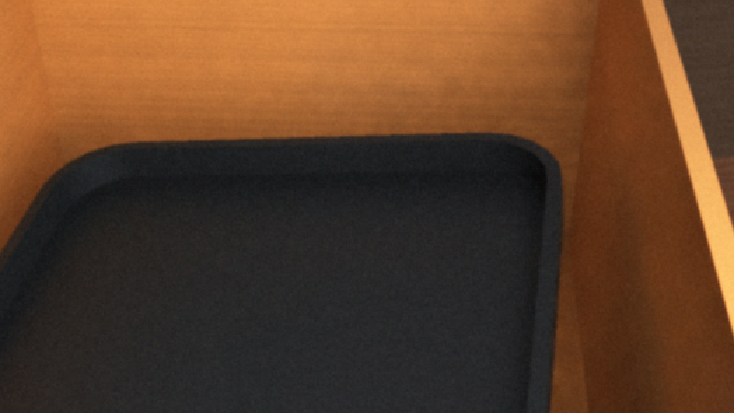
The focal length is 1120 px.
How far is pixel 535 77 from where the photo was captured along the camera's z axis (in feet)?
1.642

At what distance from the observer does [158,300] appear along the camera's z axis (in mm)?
376

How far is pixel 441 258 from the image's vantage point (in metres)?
0.372

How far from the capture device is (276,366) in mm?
343

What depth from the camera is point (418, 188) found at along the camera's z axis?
1.327ft

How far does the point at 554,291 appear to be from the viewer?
1.090 ft

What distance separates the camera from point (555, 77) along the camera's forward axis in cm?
50.0

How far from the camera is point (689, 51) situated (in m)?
2.103
